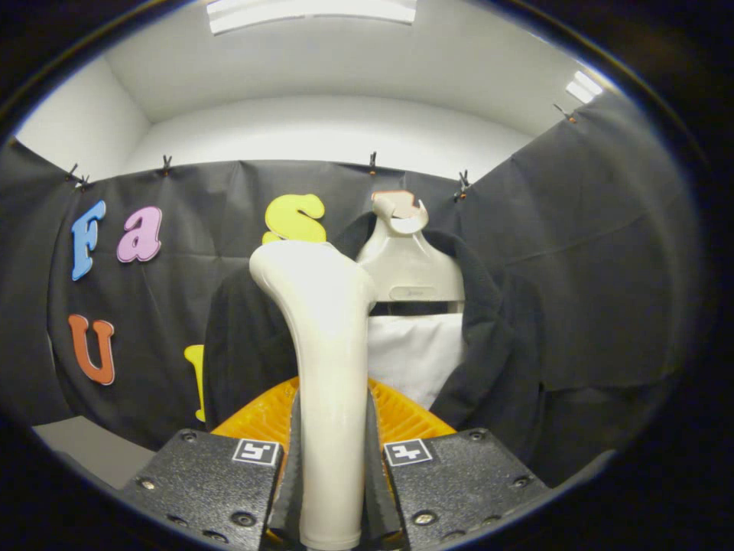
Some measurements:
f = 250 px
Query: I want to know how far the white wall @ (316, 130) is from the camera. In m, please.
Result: Depth: 0.788 meters.
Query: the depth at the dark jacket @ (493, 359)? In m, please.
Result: It's roughly 0.197 meters from the lens.
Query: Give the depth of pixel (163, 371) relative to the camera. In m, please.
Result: About 0.483 meters.
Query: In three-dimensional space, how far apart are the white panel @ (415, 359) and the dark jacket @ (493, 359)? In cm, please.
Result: It's about 7.7 centimeters.
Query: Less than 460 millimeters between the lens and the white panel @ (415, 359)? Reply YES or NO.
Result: YES.
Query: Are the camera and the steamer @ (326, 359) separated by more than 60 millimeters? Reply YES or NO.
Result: YES.
